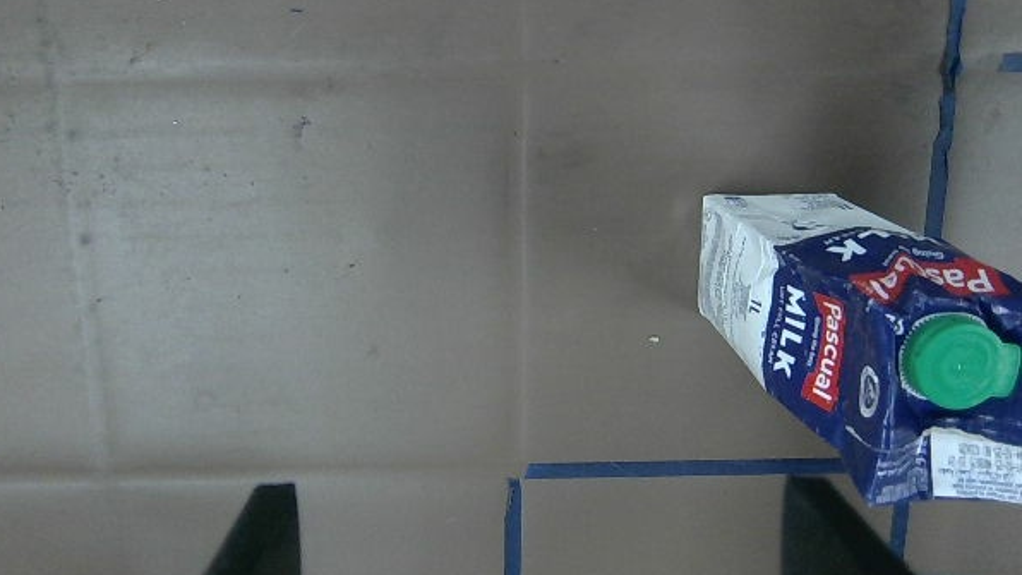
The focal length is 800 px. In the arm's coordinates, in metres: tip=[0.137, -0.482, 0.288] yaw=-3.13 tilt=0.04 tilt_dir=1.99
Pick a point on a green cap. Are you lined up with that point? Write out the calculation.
Green cap: pixel (955, 364)
Going straight down, the gripper lands at: (494, 246)
Error right in the picture ≈ 0.147 m
Error up in the picture ≈ -0.010 m
Picture right, in the arm's axes = (cos(yaw), sin(yaw)) = (cos(-3.13), sin(-3.13)) = (-1.000, -0.012)
Picture up, in the arm's axes = (-sin(yaw), cos(yaw)) = (0.012, -1.000)
Move = error right × picture right + error up × picture up = 0.147 × (-1.000, -0.012) + (-0.010) × (0.012, -1.000) = (-0.147, 0.008) m
Goal = tip + move = (0.137, -0.482) + (-0.147, 0.008) = (-0.010, -0.474) m
Length of the move = √((-0.147)² + 0.008²) = 0.147 m
Lined up (within 0.02 m)? 0.147 ≥ 0.02, so no
